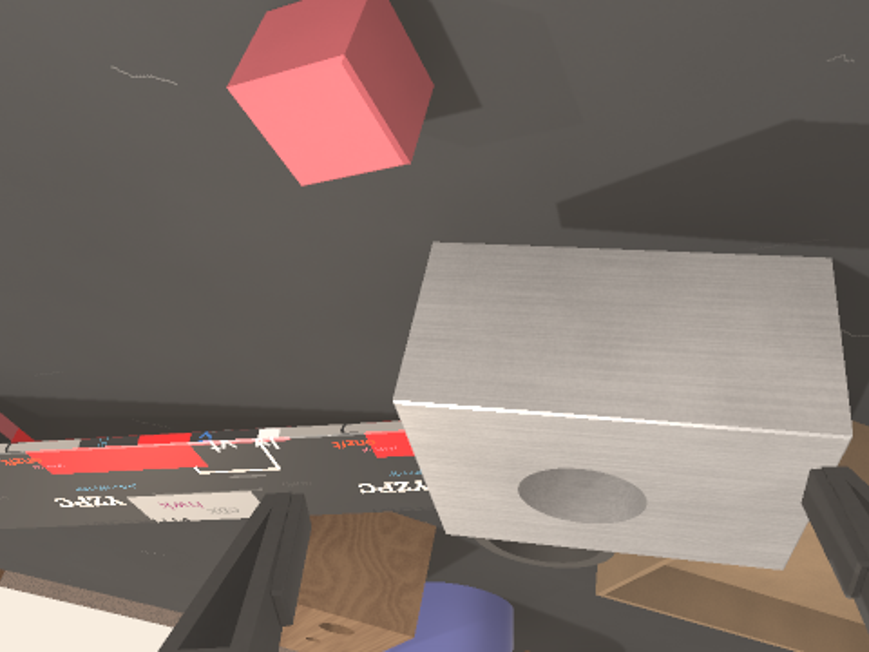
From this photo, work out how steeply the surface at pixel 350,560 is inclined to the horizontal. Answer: around 90 deg
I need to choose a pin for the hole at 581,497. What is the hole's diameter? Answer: around 31 millimeters
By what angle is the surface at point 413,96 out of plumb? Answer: around 0 deg
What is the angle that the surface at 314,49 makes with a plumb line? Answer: around 0 deg
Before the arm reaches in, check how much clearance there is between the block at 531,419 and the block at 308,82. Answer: around 42 millimeters
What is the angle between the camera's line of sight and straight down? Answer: around 56 deg
